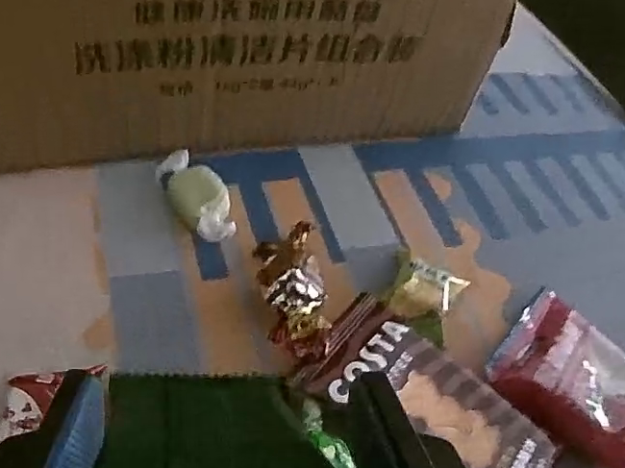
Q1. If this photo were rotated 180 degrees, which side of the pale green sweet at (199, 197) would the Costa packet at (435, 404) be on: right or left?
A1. left

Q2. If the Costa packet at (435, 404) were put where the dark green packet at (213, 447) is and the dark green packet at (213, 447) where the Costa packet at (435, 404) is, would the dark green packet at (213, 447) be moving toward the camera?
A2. no

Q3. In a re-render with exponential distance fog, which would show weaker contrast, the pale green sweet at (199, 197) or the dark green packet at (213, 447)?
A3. the pale green sweet

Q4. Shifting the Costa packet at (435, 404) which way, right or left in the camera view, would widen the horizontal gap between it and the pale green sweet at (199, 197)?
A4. right

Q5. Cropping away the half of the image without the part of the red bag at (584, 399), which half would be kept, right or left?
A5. right

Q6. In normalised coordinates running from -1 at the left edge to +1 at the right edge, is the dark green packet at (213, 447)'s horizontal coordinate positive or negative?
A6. negative

